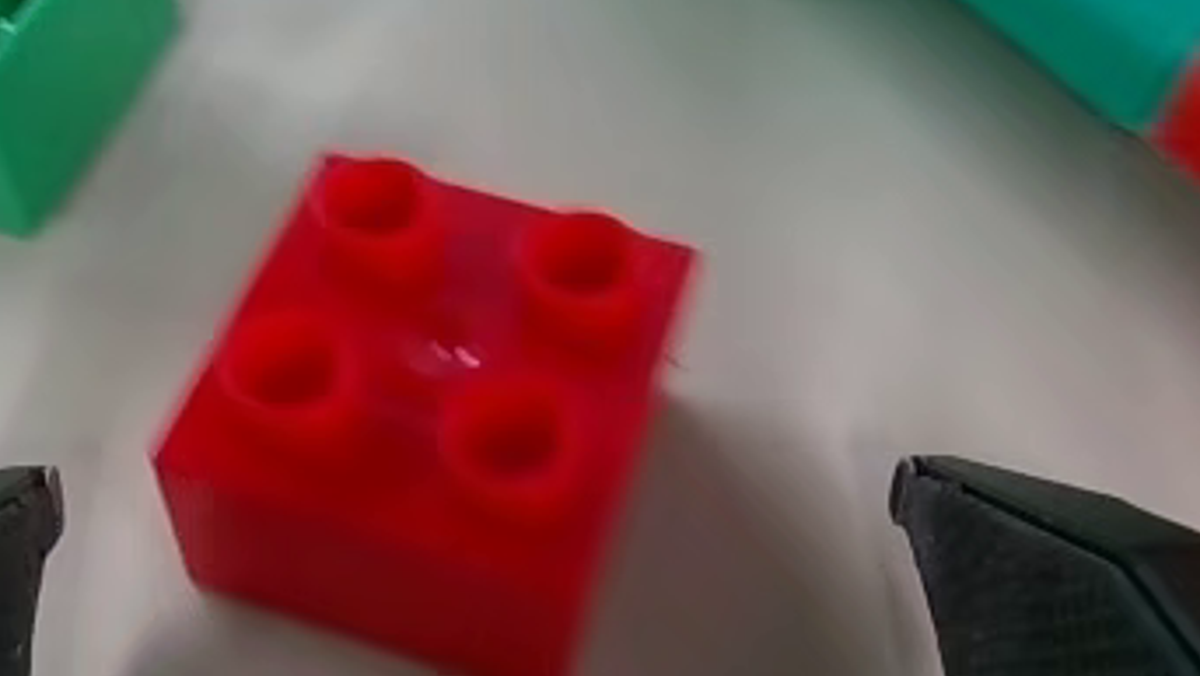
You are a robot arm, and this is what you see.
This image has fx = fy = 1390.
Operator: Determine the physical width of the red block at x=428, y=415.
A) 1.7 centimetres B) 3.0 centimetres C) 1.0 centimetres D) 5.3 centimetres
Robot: B)
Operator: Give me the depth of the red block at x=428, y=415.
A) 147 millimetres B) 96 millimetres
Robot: B)
